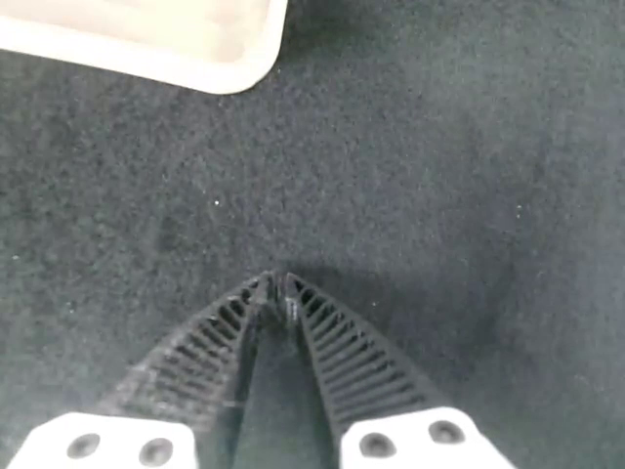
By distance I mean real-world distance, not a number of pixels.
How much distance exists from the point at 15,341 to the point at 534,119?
166 millimetres

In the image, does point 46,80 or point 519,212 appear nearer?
point 46,80

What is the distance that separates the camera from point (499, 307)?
0.143m

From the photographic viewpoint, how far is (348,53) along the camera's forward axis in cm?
13.0

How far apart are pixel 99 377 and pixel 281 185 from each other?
76 mm

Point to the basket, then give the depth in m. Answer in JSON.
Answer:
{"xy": [194, 48], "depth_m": 0.123}

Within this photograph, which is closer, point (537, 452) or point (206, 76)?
point (206, 76)

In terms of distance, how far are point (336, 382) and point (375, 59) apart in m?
0.092

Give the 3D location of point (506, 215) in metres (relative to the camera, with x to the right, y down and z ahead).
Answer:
(0.063, -0.004, 0.141)

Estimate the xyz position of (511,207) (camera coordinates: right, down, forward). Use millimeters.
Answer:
(65, -6, 141)

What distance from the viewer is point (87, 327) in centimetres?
12.6

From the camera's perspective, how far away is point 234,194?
129 millimetres

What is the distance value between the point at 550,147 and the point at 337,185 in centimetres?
6.9

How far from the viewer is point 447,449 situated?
0.245 ft

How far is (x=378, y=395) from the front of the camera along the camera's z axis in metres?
0.088

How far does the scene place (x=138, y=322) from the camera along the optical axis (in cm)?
12.7

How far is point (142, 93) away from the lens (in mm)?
124
